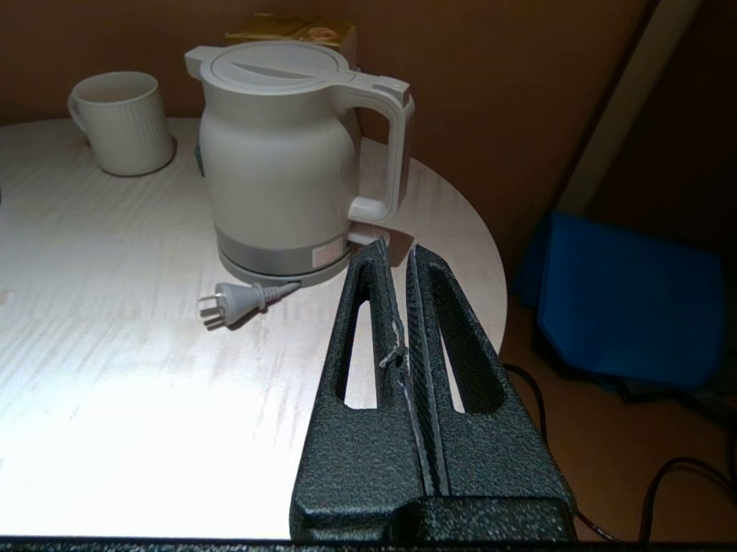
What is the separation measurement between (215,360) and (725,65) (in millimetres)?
709

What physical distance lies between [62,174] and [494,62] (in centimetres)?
58.3

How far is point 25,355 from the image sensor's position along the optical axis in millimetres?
405

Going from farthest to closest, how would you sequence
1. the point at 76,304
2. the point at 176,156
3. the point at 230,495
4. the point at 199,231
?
the point at 176,156 → the point at 199,231 → the point at 76,304 → the point at 230,495

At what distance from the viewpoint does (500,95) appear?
72.2 centimetres

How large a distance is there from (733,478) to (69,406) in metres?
0.770

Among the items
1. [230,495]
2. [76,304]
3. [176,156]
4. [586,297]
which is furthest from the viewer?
[586,297]

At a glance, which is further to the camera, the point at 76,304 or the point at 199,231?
the point at 199,231

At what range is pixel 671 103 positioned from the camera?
0.684 meters

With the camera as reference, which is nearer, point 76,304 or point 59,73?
point 76,304

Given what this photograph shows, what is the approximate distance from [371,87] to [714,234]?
2.416 ft

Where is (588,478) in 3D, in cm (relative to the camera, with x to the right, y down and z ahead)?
(29.1, 26.9, 65.2)

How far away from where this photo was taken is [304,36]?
1.782ft

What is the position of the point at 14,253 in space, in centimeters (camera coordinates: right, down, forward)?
(-35.9, -2.3, 49.6)

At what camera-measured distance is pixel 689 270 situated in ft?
2.502

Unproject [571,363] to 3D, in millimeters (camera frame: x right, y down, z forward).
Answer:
(297, 129, 724)

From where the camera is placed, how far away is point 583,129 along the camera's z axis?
762mm

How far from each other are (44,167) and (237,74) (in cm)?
39.2

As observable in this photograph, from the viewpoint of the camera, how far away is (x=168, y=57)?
2.188 feet

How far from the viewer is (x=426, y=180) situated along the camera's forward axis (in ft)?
2.028

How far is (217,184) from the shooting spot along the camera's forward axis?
411 millimetres

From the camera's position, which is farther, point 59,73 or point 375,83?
point 59,73

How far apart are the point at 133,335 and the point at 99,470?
0.122m
